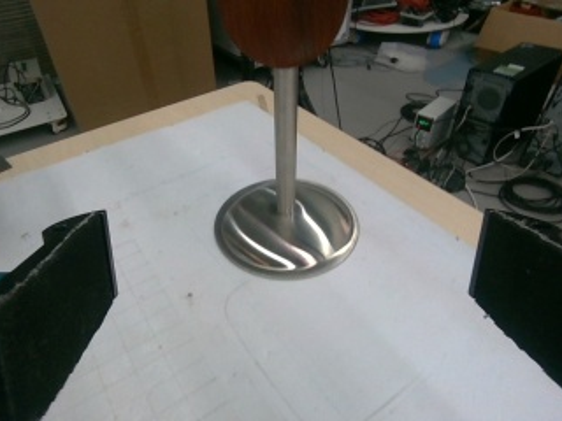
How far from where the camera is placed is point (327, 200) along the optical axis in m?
0.417

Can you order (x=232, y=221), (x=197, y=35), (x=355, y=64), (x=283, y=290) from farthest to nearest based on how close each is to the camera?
1. (x=355, y=64)
2. (x=197, y=35)
3. (x=232, y=221)
4. (x=283, y=290)

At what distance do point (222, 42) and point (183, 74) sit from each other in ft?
1.772

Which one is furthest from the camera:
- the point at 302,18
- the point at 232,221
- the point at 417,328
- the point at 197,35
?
the point at 197,35

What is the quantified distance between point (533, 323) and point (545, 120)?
1656mm

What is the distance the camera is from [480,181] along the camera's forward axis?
4.959 feet

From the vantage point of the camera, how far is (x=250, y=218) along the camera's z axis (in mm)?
400

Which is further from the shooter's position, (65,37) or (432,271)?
(65,37)

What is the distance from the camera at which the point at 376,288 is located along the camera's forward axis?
0.338 metres

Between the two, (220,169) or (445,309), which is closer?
(445,309)

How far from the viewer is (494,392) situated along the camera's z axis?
272 millimetres

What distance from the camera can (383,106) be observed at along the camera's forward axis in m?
2.005

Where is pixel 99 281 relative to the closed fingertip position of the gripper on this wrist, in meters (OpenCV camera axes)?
(-0.039, 0.009, -0.033)

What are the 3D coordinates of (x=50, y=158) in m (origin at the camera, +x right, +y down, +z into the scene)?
(-0.339, -0.076, 0.532)

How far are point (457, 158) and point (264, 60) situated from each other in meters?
1.562

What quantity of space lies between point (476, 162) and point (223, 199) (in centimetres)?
142.9

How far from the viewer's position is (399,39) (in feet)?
8.916

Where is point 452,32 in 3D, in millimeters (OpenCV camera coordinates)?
(1210, -1268, 2799)

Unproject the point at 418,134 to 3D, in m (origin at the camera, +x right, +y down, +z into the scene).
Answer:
(0.566, -0.317, 1.626)

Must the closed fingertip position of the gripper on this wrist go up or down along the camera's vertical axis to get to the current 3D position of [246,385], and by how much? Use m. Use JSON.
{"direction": "down", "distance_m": 0.120}

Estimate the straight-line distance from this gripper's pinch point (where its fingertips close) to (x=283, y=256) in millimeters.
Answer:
250

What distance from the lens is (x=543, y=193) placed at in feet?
4.779

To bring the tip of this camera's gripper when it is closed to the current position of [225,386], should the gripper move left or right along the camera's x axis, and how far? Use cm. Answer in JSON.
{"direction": "left", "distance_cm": 4.0}

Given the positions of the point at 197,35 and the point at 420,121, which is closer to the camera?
the point at 420,121

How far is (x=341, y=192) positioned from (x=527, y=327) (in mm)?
364

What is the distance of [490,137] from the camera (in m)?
1.496

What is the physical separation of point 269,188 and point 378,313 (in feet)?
0.606
